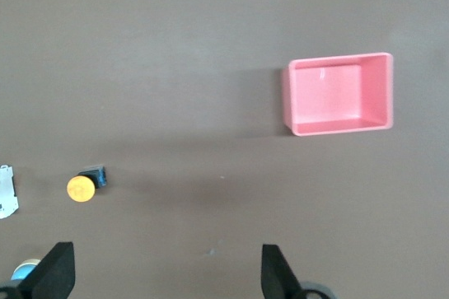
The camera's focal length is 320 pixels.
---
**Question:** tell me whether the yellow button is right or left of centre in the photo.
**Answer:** left

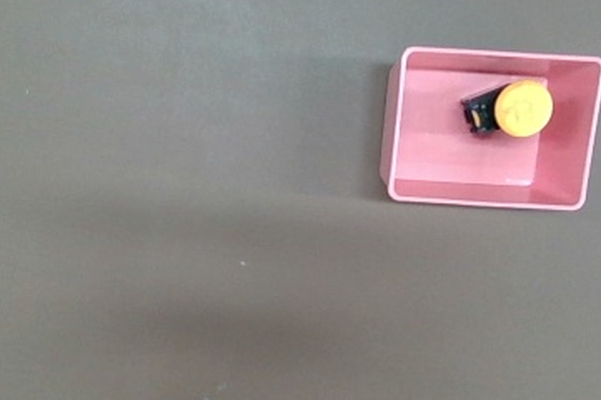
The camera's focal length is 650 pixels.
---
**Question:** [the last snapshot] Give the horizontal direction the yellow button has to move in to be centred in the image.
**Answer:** left

